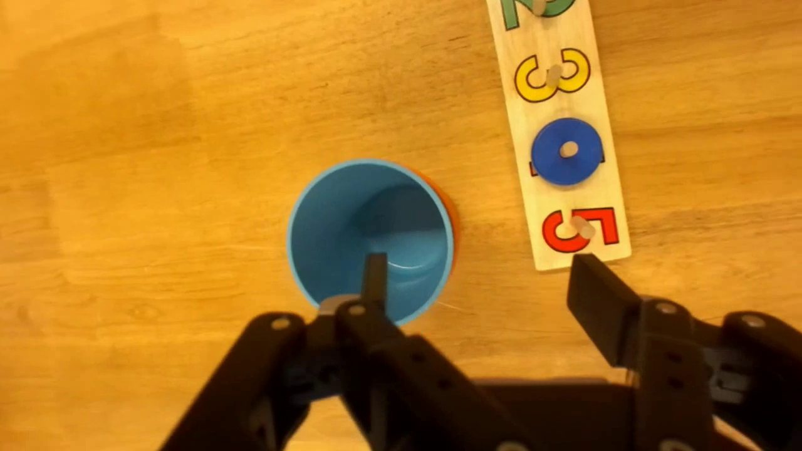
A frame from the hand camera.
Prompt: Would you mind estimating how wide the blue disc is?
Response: I'd estimate 1.5 inches.

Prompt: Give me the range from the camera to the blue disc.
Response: Around 10.3 inches.

